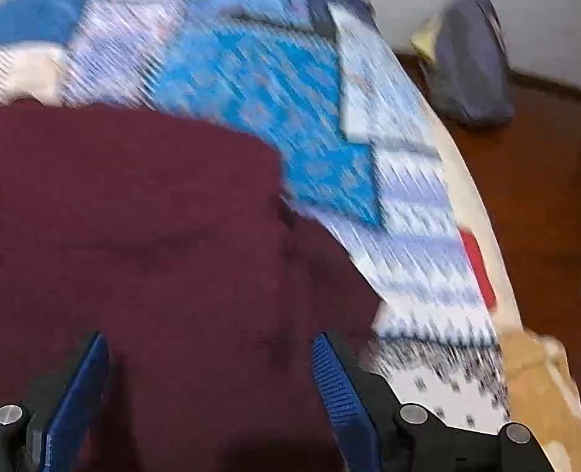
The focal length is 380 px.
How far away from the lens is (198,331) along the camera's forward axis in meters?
0.154

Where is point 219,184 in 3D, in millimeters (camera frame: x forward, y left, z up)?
(207, 39, 29)

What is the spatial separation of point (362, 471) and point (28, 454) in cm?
6.8

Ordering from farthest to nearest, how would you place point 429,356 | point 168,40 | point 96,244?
1. point 168,40
2. point 429,356
3. point 96,244

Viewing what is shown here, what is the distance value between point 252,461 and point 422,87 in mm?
1410

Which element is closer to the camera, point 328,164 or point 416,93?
point 328,164

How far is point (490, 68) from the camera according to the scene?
1066 millimetres

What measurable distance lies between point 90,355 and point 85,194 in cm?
12.1

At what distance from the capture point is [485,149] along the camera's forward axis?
3.668ft

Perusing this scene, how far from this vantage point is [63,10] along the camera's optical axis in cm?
45.7

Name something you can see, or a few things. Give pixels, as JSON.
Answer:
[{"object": "dark red-brown wooden floor", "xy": [548, 181]}]

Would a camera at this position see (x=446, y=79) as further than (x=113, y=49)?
Yes

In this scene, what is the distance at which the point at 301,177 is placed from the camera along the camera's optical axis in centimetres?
34.8

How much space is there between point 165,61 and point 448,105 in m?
1.028

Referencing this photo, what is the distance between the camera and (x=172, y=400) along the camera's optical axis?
0.134 meters

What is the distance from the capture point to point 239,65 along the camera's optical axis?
40.2cm

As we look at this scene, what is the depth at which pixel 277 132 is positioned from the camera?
1.280 feet

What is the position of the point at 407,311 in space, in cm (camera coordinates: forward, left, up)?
(26.4, -8.6, -5.3)
